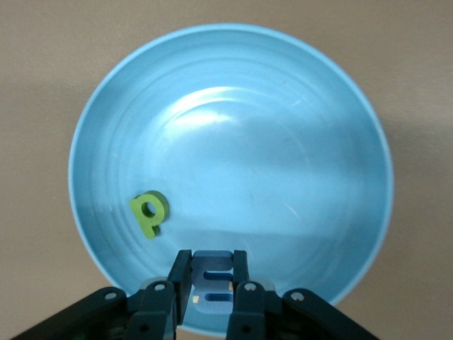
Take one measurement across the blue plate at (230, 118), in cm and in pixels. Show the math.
True size ≈ 19.0 cm
Opposite edges: (70, 153), (391, 169)
Apparent size = √((391 - 70)² + (169 - 153)²) = 321 px
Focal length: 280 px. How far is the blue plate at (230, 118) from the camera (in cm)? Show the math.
Distance = focal length · true size / apparent size = 280 · 19.0 / 321 = 16.6 cm
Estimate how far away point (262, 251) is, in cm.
19.6
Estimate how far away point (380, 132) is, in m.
0.15
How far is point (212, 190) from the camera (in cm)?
19.0
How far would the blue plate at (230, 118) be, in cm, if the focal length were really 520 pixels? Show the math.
Distance = focal length · true size / apparent size = 520 · 19.0 / 321 = 30.8 cm
